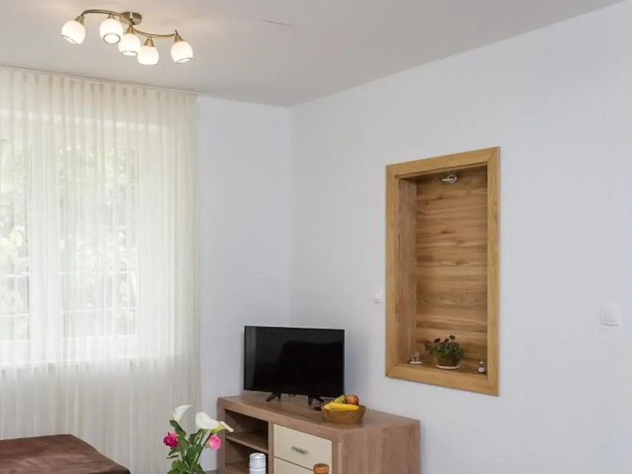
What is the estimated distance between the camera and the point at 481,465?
14.4ft

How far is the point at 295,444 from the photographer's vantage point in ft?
15.8

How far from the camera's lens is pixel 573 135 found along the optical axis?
4.00 meters

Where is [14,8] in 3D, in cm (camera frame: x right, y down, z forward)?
(-138, -104, 376)

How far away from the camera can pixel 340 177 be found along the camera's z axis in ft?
18.3

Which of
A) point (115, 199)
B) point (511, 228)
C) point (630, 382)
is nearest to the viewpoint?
point (630, 382)

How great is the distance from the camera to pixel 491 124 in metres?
4.44

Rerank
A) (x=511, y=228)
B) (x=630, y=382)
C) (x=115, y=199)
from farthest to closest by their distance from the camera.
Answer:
(x=115, y=199)
(x=511, y=228)
(x=630, y=382)

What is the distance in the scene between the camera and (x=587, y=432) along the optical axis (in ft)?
12.6

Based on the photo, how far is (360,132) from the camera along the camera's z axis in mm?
5394

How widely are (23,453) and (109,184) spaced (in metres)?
1.77

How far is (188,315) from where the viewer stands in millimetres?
5490

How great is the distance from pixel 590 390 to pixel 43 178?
332cm

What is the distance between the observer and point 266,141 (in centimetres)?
602

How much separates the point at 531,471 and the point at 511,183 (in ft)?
4.81

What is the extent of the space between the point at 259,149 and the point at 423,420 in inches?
91.6

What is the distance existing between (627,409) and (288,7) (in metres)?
2.36

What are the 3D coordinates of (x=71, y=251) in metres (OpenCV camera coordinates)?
(-1.52, 0.09, 5.04)

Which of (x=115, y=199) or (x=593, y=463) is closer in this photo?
(x=593, y=463)

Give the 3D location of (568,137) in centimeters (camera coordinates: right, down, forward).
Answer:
(121, -47, 403)

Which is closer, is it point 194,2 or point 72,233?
point 194,2

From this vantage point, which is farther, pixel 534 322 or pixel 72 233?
pixel 72 233

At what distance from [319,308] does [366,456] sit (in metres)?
1.43
